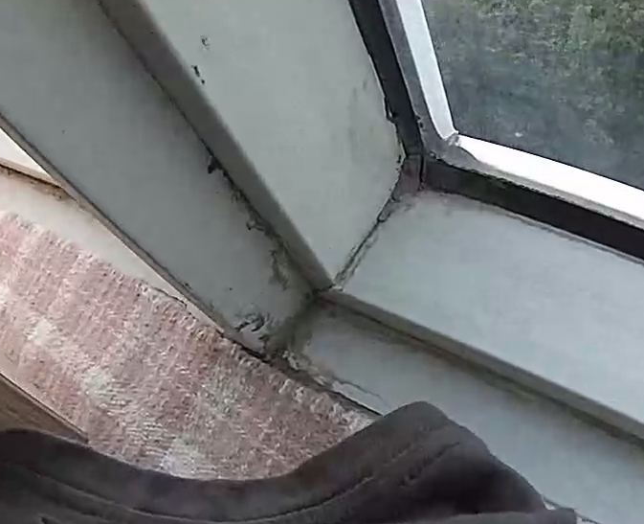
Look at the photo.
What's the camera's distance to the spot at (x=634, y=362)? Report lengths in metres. The spot at (x=634, y=362) sits about 0.117 m away.
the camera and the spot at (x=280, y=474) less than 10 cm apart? no
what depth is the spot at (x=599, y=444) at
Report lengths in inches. Estimated at 4.4 in.
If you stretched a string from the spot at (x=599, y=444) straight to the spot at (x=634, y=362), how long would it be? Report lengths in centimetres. About 2.1 cm, straight-line.
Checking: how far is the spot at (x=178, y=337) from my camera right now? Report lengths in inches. The spot at (x=178, y=337) sits about 6.7 in away.
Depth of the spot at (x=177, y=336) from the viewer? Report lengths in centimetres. Looks like 17.1 cm.
